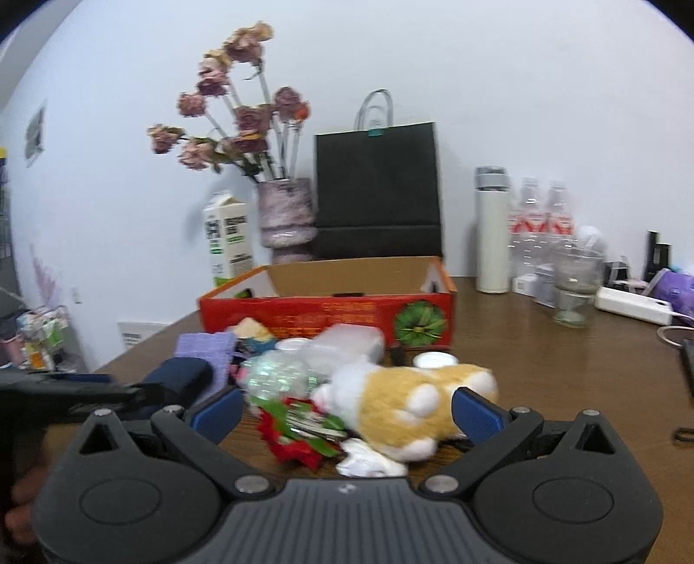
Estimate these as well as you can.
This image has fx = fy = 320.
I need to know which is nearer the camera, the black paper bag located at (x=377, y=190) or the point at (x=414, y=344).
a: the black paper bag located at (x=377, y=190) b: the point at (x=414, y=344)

b: the point at (x=414, y=344)

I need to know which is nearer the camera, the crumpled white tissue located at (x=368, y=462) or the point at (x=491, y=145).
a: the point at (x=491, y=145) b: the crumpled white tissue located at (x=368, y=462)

b: the crumpled white tissue located at (x=368, y=462)

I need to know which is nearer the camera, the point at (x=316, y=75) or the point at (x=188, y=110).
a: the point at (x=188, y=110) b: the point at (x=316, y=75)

a: the point at (x=188, y=110)

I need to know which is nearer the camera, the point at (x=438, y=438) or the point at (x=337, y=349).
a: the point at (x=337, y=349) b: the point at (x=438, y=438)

b: the point at (x=438, y=438)

